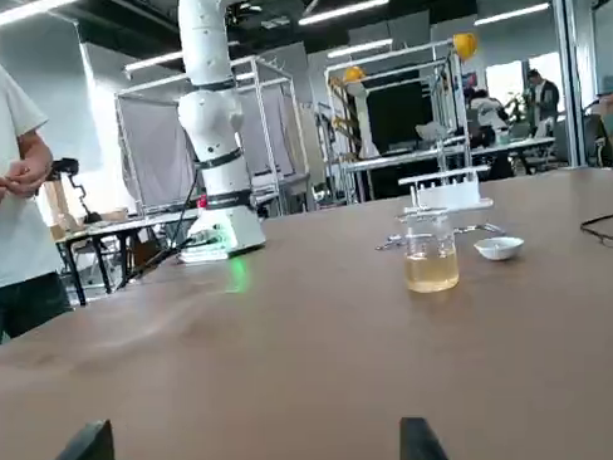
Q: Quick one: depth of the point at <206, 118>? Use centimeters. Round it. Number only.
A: 113
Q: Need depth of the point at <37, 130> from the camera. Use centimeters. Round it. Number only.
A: 136
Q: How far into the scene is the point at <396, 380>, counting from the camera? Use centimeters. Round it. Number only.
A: 42
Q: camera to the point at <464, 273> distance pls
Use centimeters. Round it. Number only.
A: 70
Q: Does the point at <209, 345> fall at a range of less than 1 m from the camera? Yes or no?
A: yes
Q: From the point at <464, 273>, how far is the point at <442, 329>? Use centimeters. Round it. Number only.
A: 21
